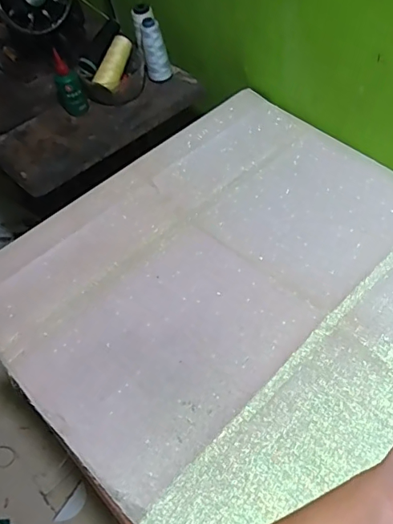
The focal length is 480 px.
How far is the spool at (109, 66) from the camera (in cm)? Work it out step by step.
Opposite edges: (127, 38), (103, 87)
Real size ≈ 10.2 cm
Size in pixels = sqrt((127 - 103)^2 + (87 - 38)^2) = 55 px
Depth = focal length * real size / size in pixels = 480 * 10.2 / 55 = 89.0 cm
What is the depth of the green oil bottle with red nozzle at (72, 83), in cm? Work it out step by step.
Opposite edges: (52, 47), (80, 115)
Real size ≈ 13.2 cm
Size in pixels = sqrt((80 - 52)^2 + (115 - 47)^2) = 74 px
Depth = focal length * real size / size in pixels = 480 * 13.2 / 74 = 85.6 cm
